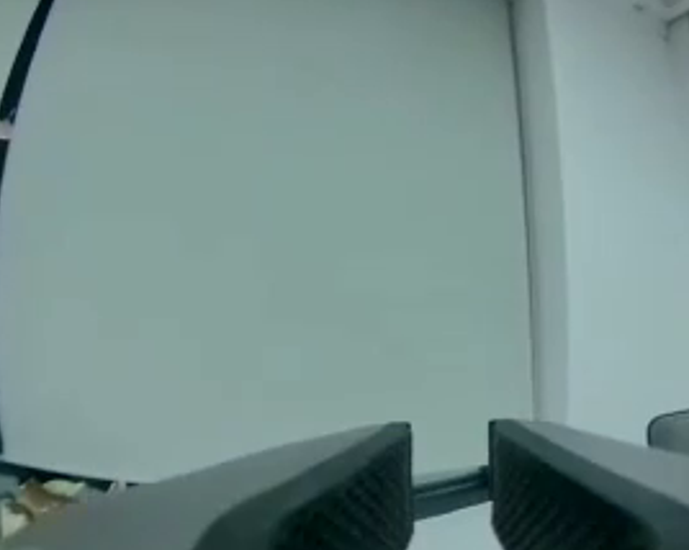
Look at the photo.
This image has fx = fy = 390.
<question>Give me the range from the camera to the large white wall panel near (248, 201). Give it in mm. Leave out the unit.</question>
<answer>1090</answer>
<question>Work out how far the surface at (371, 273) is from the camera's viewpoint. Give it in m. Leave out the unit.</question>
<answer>1.147</answer>
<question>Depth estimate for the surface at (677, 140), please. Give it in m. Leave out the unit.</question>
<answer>1.263</answer>
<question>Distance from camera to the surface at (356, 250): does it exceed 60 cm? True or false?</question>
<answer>true</answer>
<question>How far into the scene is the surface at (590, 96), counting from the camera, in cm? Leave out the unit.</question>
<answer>114.2</answer>
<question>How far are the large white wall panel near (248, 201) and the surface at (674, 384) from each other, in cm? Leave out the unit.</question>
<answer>171.3</answer>
